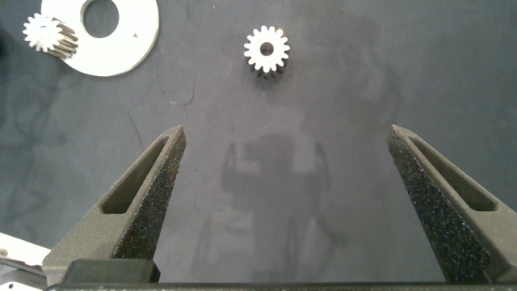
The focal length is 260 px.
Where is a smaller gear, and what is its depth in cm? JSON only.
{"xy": [268, 48], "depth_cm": 30.0}
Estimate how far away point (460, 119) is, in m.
0.311
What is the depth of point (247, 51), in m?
0.286
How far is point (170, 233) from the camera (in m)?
0.329
